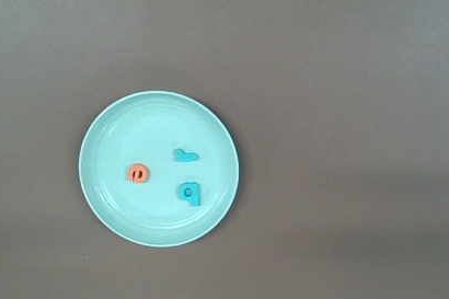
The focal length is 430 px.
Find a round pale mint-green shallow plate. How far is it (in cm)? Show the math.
Location: (157, 130)
Edge pixels: (79, 169), (238, 169)
Apparent size = 238 - 79 = 159 px
Actual size ≈ 19.8 cm
Depth = focal length * actual size / apparent size = 430 * 19.8 / 159 = 53.5 cm
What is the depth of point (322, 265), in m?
0.580
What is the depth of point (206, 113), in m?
0.511
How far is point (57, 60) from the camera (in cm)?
52.0
